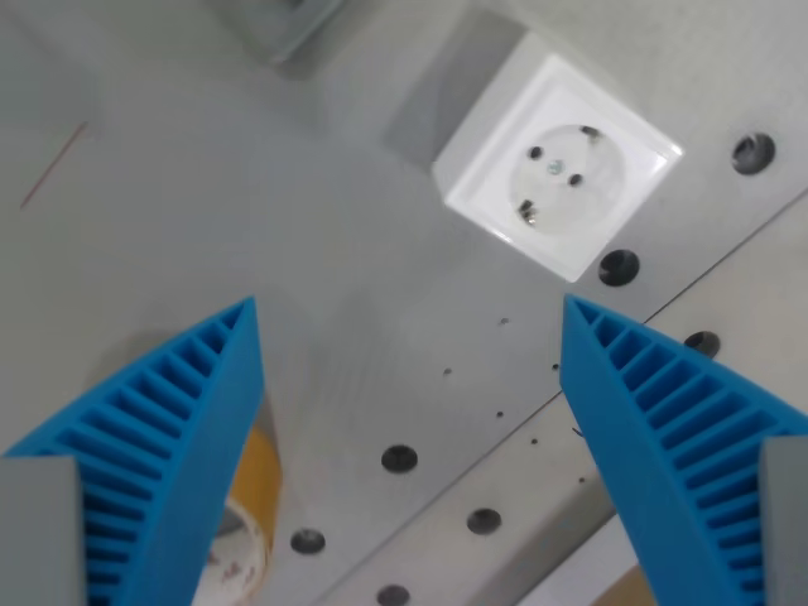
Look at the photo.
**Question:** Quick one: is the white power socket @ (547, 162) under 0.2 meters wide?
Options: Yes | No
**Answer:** Yes

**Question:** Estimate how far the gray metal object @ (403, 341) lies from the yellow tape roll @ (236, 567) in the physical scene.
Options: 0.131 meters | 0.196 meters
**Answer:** 0.131 meters

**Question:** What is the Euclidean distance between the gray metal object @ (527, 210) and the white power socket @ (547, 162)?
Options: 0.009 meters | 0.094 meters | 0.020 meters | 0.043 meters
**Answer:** 0.020 meters

